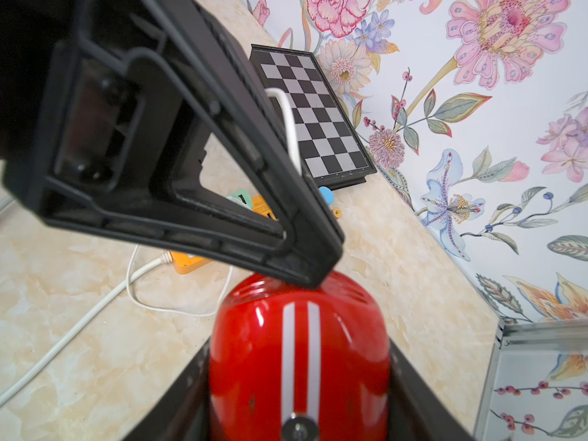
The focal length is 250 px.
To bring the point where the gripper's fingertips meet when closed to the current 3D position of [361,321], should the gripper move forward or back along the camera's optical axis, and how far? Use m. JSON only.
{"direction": "back", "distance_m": 0.025}

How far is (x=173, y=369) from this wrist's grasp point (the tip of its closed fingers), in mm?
244

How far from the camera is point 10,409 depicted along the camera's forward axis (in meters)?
0.218

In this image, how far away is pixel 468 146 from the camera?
0.451 metres

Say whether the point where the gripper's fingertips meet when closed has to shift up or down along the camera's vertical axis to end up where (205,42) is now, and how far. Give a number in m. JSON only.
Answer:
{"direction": "up", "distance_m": 0.086}

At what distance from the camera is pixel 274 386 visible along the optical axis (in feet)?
0.211

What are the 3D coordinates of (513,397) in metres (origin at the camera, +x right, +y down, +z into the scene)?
(0.422, 0.317, 0.483)

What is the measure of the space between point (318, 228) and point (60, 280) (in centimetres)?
32.5

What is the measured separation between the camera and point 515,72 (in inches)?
14.47

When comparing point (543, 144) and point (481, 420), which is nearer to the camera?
point (543, 144)

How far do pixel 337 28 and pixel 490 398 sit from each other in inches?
28.19

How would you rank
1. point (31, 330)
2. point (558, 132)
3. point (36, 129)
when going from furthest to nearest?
1. point (558, 132)
2. point (31, 330)
3. point (36, 129)

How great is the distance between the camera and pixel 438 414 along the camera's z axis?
2.58 inches

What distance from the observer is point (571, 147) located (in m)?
0.365

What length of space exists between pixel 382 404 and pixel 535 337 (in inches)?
26.14

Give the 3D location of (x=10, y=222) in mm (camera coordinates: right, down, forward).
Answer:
(-302, 2, 265)

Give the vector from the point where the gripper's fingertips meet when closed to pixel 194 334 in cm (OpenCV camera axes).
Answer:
(-11.8, 7.7, 19.8)

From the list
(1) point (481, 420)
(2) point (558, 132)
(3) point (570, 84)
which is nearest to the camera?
(3) point (570, 84)

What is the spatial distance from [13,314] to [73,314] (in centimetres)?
4.5

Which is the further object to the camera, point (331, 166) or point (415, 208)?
point (415, 208)

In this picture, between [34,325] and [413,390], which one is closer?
[413,390]

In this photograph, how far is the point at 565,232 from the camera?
0.417 m

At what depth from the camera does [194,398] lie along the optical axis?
7.5 cm

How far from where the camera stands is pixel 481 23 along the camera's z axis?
1.200 ft

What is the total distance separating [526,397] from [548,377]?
53 mm

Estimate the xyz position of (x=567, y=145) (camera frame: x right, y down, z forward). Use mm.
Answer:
(413, -105, 366)

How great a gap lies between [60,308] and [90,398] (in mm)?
88
